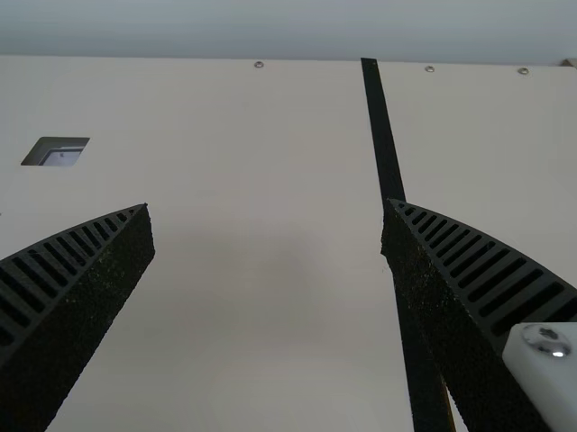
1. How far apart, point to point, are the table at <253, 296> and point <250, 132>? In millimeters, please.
~218 mm
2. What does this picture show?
Two black, ribbed gripper fingers are held open over a pale, mostly empty surface with a dark stripe running across it and a small cut-out at the left.
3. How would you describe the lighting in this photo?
Soft, fairly even and slightly dim.
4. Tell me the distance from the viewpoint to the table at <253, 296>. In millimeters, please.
~300 mm
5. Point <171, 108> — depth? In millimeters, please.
~466 mm
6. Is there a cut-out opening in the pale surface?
Yes, there is a small cut-out on the left side of the surface.
